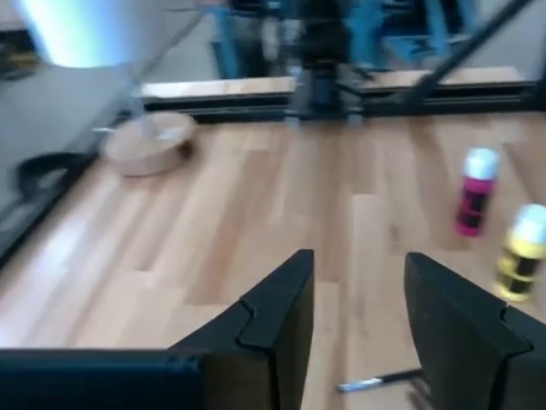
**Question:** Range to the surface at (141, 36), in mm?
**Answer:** about 520 mm

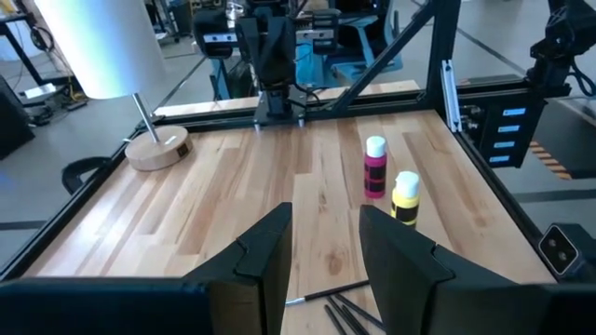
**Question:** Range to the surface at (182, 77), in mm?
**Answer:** about 3709 mm

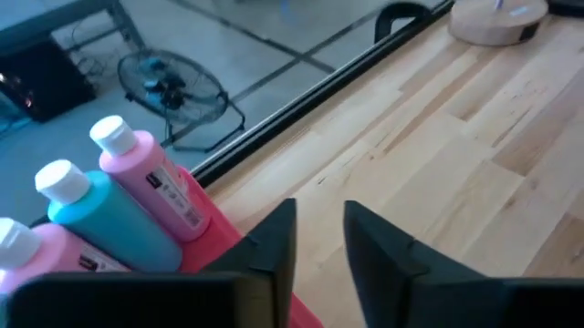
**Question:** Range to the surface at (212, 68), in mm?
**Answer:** about 2360 mm

